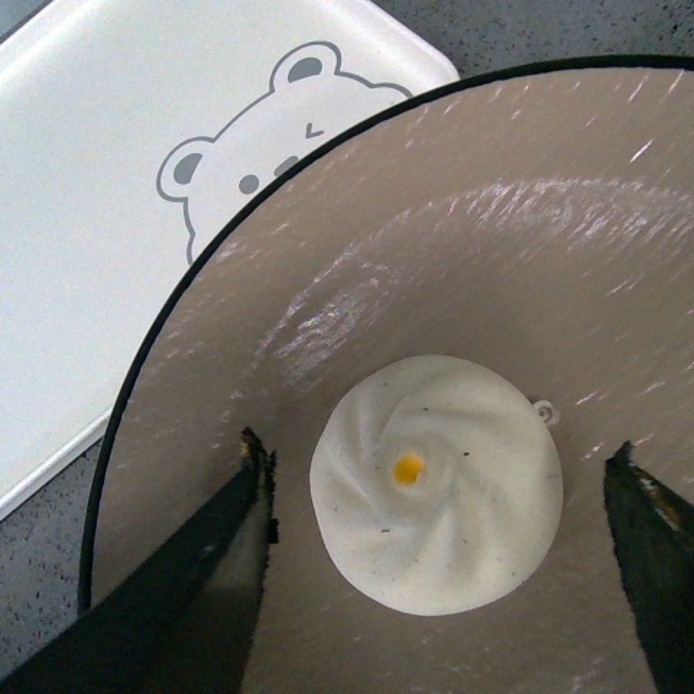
Aligning the TCP with the plate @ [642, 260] requires a shift to the right.
In the wrist camera image, pointing straight at the bun requires the gripper to move down.
Pointing the TCP at the plate means moving it in the image up.
